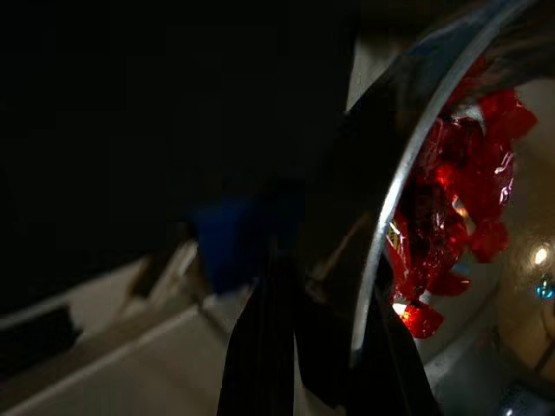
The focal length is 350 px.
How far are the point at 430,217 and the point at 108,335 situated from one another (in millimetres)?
952

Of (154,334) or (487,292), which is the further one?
(154,334)

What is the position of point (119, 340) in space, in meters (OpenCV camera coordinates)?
(-0.396, 0.340, 0.885)

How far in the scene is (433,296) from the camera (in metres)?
0.16

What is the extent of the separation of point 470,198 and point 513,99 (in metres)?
0.04

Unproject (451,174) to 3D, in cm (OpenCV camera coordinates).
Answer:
(7.4, -1.3, 14.7)

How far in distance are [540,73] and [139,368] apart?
3.058ft

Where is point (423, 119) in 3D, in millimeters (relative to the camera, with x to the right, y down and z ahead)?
(27, -16, 63)

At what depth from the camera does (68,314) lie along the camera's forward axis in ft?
2.82

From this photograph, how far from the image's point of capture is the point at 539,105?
0.13m

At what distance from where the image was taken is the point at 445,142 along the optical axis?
141mm

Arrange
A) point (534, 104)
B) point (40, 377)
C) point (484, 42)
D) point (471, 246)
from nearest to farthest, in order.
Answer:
point (484, 42)
point (534, 104)
point (471, 246)
point (40, 377)

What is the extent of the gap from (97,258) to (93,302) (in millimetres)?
129

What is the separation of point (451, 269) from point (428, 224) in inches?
1.16

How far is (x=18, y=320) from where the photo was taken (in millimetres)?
809

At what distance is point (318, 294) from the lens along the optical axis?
0.08 meters

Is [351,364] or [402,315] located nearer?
[351,364]

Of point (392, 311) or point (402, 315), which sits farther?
point (402, 315)

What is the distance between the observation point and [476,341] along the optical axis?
159 millimetres

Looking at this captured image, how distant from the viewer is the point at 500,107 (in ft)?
0.43

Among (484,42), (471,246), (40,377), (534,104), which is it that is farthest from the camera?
(40,377)

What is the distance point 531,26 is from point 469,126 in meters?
0.06

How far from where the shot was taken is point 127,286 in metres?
0.93
